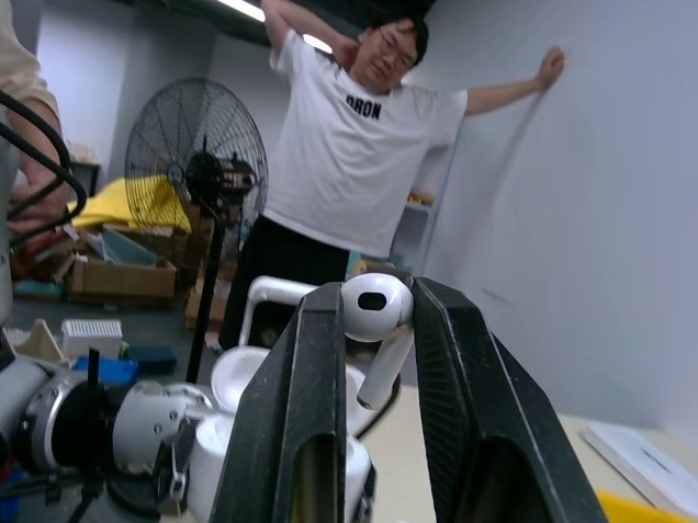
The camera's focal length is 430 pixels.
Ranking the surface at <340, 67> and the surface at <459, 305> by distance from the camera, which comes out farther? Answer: surface at <340, 67>
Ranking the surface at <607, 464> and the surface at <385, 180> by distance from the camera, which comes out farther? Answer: surface at <385, 180>
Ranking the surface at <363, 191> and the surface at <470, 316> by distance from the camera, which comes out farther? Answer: surface at <363, 191>
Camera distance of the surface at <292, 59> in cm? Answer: 108.7
